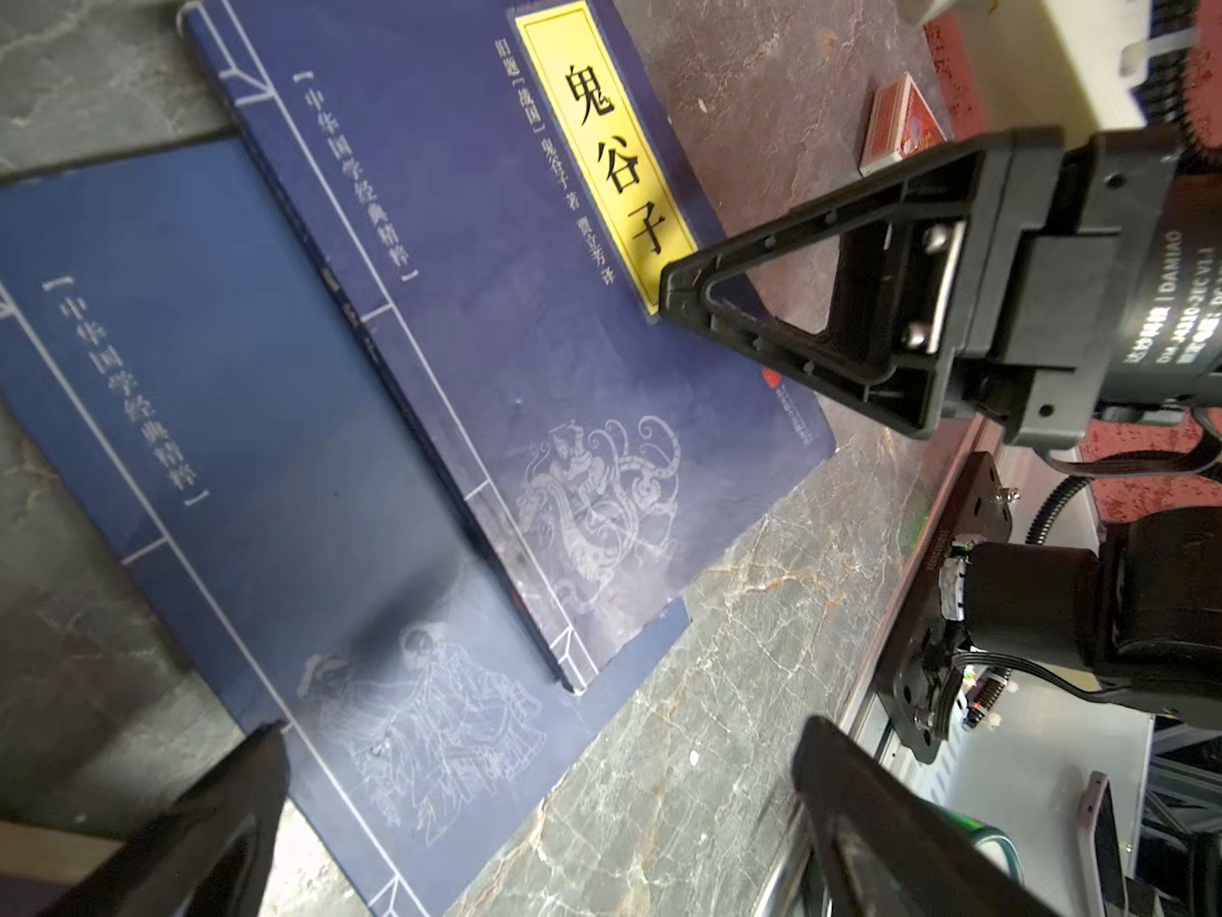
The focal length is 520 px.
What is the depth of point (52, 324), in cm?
10.2
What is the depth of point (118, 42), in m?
0.12
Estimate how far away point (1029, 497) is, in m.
0.42
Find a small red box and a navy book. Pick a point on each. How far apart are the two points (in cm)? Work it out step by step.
Small red box: pixel (907, 131), depth ≈ 29.8 cm
Navy book: pixel (128, 288), depth ≈ 10.9 cm
Difference in the image plane ≈ 33.1 cm
Depth difference = 29.8 − 10.9 = 18.9 cm
Total distance = √(difference in the image plane² + depth difference²) = √(33.1² + 18.9²) = 38.1 cm
